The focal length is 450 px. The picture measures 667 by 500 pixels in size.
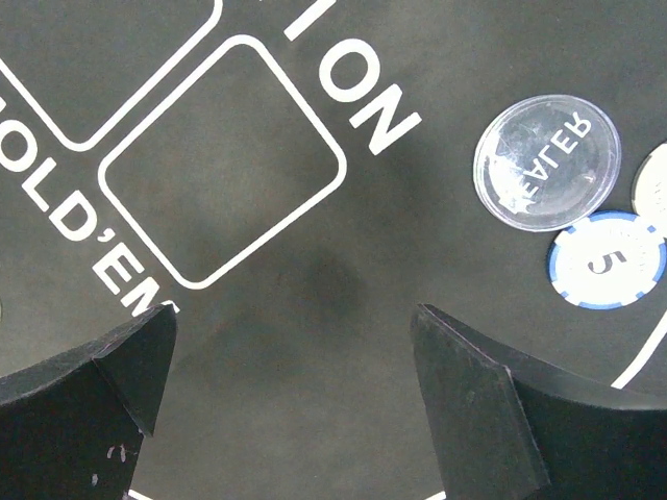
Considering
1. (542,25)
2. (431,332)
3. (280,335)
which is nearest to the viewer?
(431,332)

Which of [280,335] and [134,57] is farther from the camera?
[280,335]

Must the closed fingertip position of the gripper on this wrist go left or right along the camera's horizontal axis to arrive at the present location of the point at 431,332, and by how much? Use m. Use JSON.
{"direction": "right", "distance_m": 0.041}

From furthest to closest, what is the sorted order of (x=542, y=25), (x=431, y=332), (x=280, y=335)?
1. (x=280, y=335)
2. (x=542, y=25)
3. (x=431, y=332)

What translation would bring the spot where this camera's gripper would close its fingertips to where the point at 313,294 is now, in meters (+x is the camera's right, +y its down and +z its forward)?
(0.005, -0.001, 0.050)

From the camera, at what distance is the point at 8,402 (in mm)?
65

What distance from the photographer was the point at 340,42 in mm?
170

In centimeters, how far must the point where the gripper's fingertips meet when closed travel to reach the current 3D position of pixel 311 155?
6.8

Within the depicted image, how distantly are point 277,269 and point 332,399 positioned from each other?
0.224 ft

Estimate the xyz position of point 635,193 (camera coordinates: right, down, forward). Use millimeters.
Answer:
(111, -21, 176)

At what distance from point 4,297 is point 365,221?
0.183 metres

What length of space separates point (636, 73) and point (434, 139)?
0.233 feet

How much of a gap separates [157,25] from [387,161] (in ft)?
0.345

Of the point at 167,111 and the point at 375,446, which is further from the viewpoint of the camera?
the point at 375,446

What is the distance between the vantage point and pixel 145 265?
201mm

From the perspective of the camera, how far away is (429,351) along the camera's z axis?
130mm

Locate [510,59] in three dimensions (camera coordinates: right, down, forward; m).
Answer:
(0.063, -0.068, 0.168)

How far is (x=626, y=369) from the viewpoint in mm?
197

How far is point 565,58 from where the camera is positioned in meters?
0.166

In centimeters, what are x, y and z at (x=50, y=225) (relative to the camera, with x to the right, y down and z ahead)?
(-13.2, -1.1, 20.0)

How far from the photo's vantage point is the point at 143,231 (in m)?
0.197

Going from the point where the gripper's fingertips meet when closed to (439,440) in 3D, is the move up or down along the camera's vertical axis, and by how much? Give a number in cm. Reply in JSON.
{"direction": "down", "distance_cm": 3.0}

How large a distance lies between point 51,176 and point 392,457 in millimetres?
206

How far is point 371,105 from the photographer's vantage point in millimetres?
175

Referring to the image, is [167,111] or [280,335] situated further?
[280,335]

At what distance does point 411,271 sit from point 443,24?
0.094m

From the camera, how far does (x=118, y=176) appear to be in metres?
0.191
